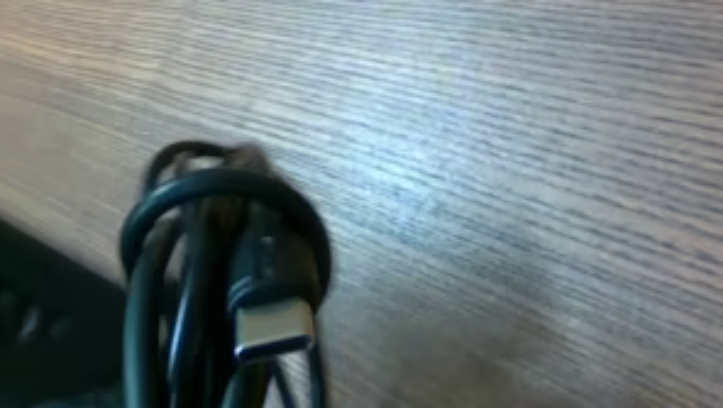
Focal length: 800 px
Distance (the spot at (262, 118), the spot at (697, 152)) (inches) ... 6
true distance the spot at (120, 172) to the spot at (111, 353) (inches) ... 8
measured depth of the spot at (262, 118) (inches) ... 11
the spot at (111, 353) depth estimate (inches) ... 5
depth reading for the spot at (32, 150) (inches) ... 15
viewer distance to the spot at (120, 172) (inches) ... 13
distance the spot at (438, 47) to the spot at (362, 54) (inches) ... 1
